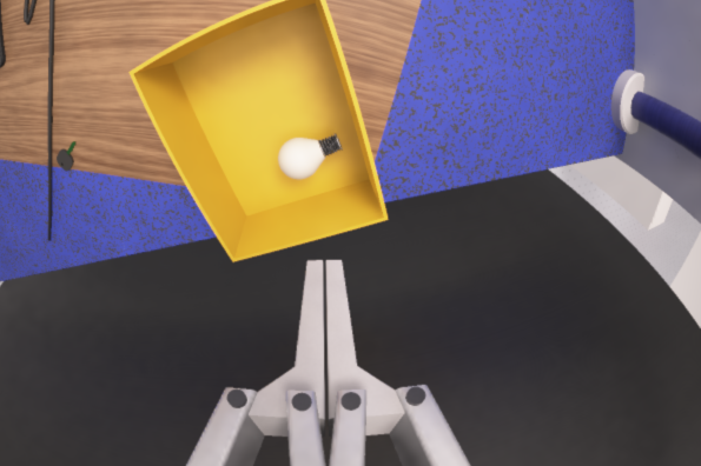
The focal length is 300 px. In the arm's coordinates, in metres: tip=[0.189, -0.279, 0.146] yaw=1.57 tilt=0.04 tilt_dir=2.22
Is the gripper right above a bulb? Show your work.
Bulb: at (305, 155)
Spot straight below the gripper: (315, 125)
Offset right in the picture ≈ -0.009 m
Offset up in the picture ≈ -0.016 m
Picture right, in the arm's axes = (cos(yaw), sin(yaw)) = (cos(1.57), sin(1.57)) = (0.001, 1.000)
Picture up, in the arm's axes = (-sin(yaw), cos(yaw)) = (-1.000, 0.001)
Move = offset right × picture right + offset up × picture up = -0.009 × (0.001, 1.000) + (-0.016) × (-1.000, 0.001) = (0.016, -0.009) m
Target = tip + move = (0.189, -0.279) + (0.016, -0.009) = (0.205, -0.288) m
Distance to move = √(0.016² + (-0.009)²) = 0.018 m
Lined up (within 0.02 m)? 0.018 < 0.02, so yes
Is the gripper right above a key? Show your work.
Key: at (66, 158)
Spot straight below the gripper: (315, 125)
Offset right in the picture ≈ -0.300 m
Offset up in the picture ≈ -0.005 m
Picture right, in the arm's axes = (cos(yaw), sin(yaw)) = (cos(1.57), sin(1.57)) = (0.001, 1.000)
Picture up, in the arm's axes = (-sin(yaw), cos(yaw)) = (-1.000, 0.001)
Move = offset right × picture right + offset up × picture up = -0.300 × (0.001, 1.000) + (-0.005) × (-1.000, 0.001) = (0.005, -0.300) m
Target = tip + move = (0.189, -0.279) + (0.005, -0.300) = (0.194, -0.579) m
Distance to move = √(0.005² + (-0.300)²) = 0.300 m
Lined up (within 0.02 m)? 0.300 ≥ 0.02, so no
